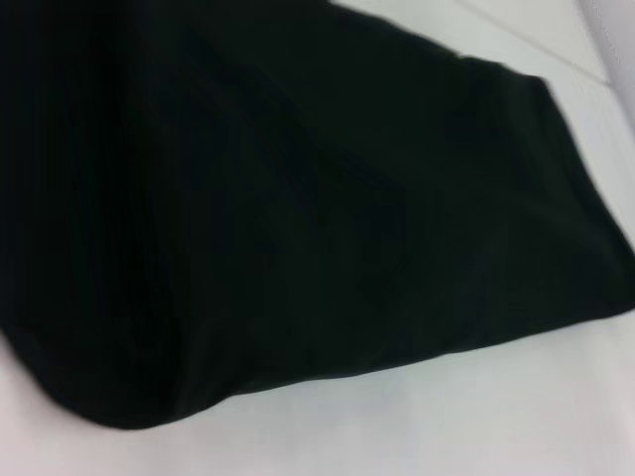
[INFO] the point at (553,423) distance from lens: 383 mm
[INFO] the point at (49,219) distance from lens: 189 mm
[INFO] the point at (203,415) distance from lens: 209 mm
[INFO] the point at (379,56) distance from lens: 374 mm
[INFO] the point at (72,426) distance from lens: 177 mm
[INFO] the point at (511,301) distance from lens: 383 mm
